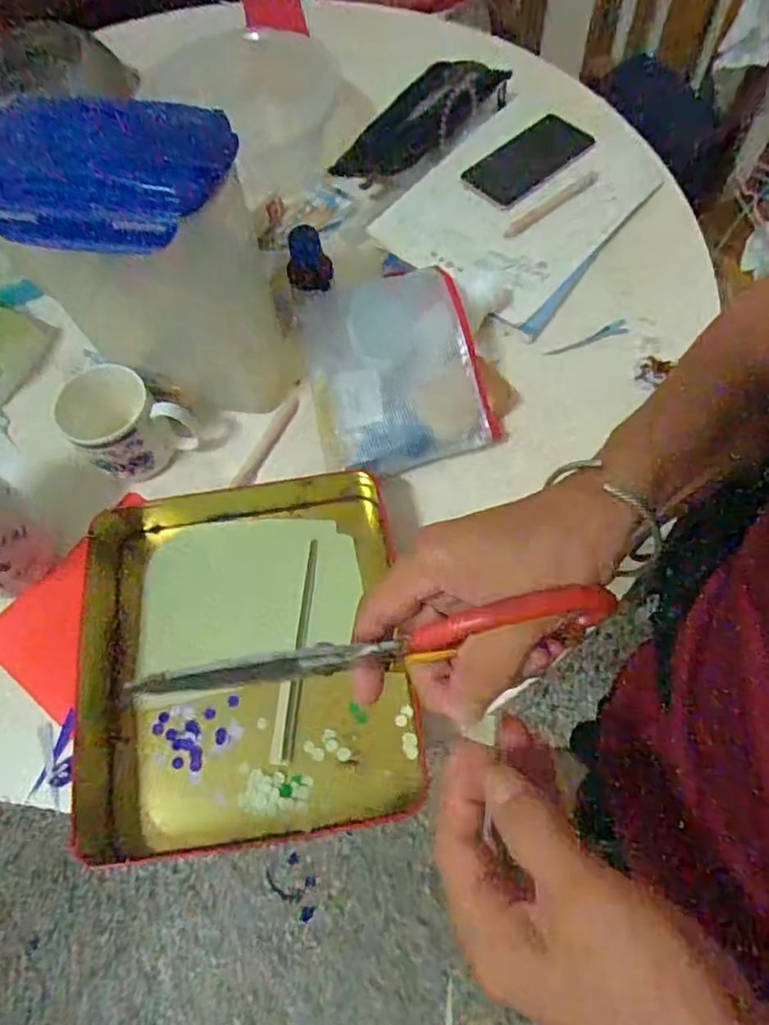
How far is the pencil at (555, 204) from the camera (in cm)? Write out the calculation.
Edges: (504, 235), (598, 173)
Real size parallel to the image plane ~ 13.0 cm
Size in the image = sqrt((598 - 504)**2 + (235 - 173)**2) = 113 px
Focal length ~ 610 px
Distance from the camera = focal length * real size / size in the image = 610 * 13.0 / 113 = 70.2 cm
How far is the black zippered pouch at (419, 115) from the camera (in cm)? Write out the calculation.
Edges: (333, 177), (494, 69)
Real size parallel to the image plane ~ 23.9 cm
Size in the image = sqrt((494 - 333)**2 + (177 - 69)**2) = 194 px
Distance from the camera = focal length * real size / size in the image = 610 * 23.9 / 194 = 75.1 cm
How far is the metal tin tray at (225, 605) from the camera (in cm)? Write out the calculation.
Edges: (255, 485), (252, 845)
Real size parallel to the image plane ~ 28.8 cm
Size in the image = sqrt((255 - 252)**2 + (845 - 485)**2) = 360 px
Distance from the camera = focal length * real size / size in the image = 610 * 28.8 / 360 = 48.8 cm
